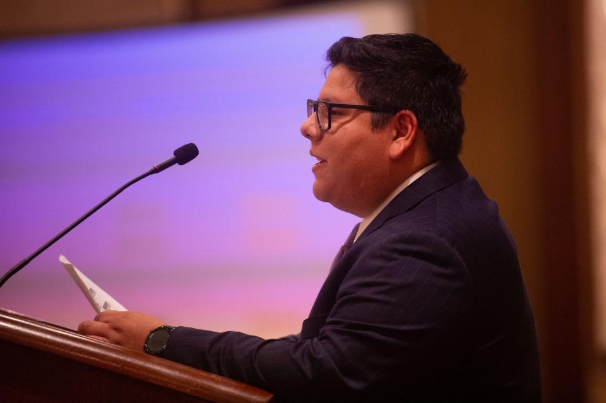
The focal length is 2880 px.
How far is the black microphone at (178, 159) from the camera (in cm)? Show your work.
Edges: (151, 171), (198, 147)
True span across the view ≈ 7.0 cm
Span in pixels = √((198 − 151)² + (171 − 147)²) = 53 px
Depth = focal length × true span ÷ span in pixels = 2880 × 7.0 ÷ 53 = 380.4 cm
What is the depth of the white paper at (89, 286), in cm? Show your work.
Edges: (59, 255), (125, 310)
True span across the view ≈ 11.4 cm
Span in pixels = √((125 − 59)² + (310 − 255)²) = 86 px
Depth = focal length × true span ÷ span in pixels = 2880 × 11.4 ÷ 86 = 381.8 cm
